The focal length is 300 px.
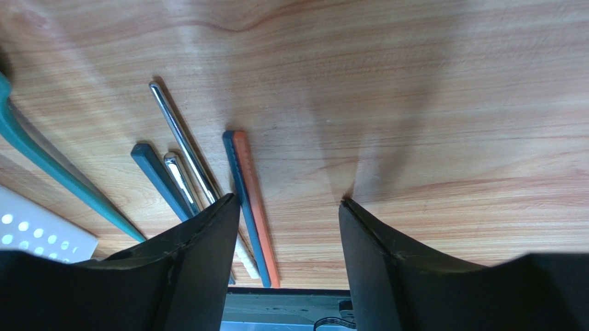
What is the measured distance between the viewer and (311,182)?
0.451ft

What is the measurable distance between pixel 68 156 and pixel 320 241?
14.3 centimetres

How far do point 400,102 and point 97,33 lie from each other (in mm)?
95

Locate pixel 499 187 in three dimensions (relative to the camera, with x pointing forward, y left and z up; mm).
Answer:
(129, -92, -10)

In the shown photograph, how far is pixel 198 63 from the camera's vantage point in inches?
3.59

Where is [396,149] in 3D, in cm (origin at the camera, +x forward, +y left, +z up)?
(11.5, -4.1, 0.6)

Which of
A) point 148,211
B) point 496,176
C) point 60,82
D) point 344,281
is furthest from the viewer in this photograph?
point 344,281

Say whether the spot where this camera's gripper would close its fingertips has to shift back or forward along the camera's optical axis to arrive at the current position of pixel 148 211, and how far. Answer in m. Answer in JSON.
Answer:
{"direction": "forward", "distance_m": 0.026}

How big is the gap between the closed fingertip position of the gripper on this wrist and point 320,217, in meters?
0.03

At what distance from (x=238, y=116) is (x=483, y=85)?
0.262ft

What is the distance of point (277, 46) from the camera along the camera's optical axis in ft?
0.28

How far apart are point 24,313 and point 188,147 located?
91 mm

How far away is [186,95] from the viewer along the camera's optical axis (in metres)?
0.10

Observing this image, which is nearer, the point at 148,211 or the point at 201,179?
the point at 201,179

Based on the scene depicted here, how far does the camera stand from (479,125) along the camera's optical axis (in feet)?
0.34

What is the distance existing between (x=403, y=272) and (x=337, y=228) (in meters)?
0.11

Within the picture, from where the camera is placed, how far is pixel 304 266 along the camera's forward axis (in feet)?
0.75

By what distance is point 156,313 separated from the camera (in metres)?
0.06

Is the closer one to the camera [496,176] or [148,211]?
[496,176]

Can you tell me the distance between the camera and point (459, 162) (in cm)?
11.8

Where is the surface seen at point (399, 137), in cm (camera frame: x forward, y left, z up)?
(11.0, -4.0, 1.0)

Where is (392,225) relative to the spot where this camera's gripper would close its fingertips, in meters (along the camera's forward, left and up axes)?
(0.015, -0.057, -0.017)

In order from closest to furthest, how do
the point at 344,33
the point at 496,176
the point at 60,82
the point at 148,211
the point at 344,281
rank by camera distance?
the point at 344,33, the point at 60,82, the point at 496,176, the point at 148,211, the point at 344,281

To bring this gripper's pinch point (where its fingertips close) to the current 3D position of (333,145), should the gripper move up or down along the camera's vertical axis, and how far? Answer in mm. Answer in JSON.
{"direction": "up", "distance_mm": 24}

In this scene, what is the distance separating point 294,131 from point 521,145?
3.30 inches

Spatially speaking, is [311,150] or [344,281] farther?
[344,281]

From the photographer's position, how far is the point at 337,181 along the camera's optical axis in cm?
13.5
